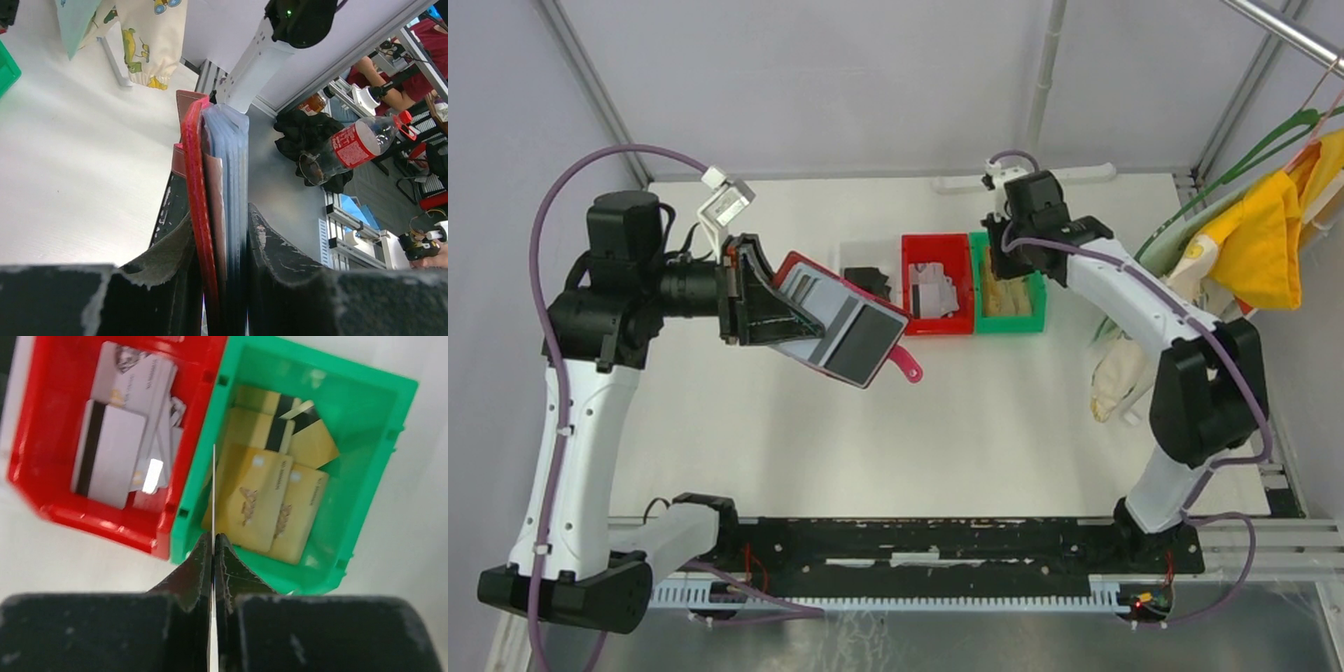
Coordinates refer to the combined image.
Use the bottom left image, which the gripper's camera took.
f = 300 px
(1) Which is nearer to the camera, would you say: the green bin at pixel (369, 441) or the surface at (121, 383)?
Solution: The green bin at pixel (369, 441).
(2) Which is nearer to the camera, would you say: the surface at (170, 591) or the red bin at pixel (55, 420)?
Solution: The surface at (170, 591).
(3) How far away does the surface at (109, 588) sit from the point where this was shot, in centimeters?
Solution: 29.7 centimeters.
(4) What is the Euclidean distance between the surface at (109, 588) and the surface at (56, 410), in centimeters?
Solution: 17.1 centimeters.
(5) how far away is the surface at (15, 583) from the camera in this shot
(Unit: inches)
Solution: 11.9 inches.
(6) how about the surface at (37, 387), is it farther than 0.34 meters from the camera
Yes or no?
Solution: No.
